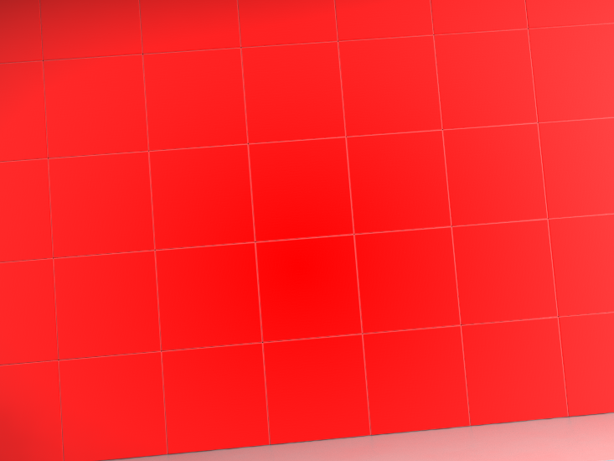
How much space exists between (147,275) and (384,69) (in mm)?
1591

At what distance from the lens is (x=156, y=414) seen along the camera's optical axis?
12.1ft

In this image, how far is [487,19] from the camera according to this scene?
382 centimetres

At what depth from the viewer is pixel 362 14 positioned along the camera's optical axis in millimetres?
3809

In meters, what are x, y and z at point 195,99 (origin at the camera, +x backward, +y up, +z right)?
(-3.78, 0.67, -0.57)

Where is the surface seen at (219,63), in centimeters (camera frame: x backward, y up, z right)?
(-379, 85, -44)

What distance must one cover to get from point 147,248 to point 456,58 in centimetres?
185

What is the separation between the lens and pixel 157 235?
147 inches

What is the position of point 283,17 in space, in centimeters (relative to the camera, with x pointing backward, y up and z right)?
(-380, 110, -12)

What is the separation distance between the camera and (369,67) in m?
3.79

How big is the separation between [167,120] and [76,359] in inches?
49.7

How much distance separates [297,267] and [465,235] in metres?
0.87

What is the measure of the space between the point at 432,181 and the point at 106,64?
1.76 metres

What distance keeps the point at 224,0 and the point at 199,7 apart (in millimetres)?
130

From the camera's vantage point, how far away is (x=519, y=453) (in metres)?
3.13

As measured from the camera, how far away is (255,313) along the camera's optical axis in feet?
12.2

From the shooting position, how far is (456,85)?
149 inches

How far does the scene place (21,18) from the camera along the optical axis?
12.4ft
